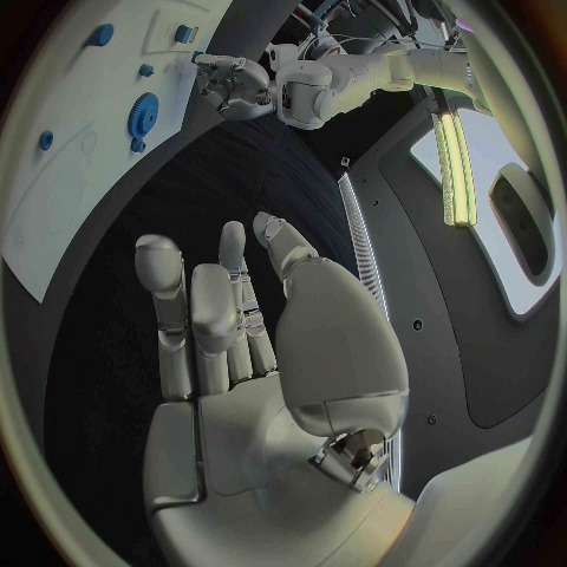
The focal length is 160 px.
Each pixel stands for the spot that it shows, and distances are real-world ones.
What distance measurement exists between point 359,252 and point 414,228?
673mm

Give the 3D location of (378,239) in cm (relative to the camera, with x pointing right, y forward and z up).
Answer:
(113.6, 158.7, 40.4)

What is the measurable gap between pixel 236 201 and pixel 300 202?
69.0 centimetres

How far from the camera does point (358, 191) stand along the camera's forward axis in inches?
83.42

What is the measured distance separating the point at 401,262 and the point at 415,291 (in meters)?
0.28

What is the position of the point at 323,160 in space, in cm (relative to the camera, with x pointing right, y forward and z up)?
(80.0, 250.5, 179.3)

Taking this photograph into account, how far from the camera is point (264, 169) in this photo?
1.18 metres

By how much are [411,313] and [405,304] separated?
0.09 meters

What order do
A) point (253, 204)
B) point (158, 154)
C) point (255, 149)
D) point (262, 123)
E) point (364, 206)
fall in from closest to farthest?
point (158, 154)
point (253, 204)
point (255, 149)
point (262, 123)
point (364, 206)

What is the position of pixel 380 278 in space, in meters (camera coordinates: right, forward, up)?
(1.040, 1.434, 0.042)

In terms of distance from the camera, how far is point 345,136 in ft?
7.02

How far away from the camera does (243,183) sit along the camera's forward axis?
3.175ft

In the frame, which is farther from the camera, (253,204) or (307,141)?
(307,141)

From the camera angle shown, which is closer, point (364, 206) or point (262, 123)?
point (262, 123)

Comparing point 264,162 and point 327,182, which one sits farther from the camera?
point 327,182

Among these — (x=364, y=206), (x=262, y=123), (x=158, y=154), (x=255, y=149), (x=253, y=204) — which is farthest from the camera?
(x=364, y=206)

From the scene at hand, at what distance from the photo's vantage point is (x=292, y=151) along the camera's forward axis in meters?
1.73

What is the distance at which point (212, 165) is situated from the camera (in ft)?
2.75

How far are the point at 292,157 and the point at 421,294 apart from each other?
1.75 meters

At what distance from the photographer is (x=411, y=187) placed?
1.31 metres

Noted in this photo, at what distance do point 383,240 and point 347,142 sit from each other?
1.72 meters

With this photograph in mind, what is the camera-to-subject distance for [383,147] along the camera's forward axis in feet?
6.04

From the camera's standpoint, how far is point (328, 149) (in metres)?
2.40
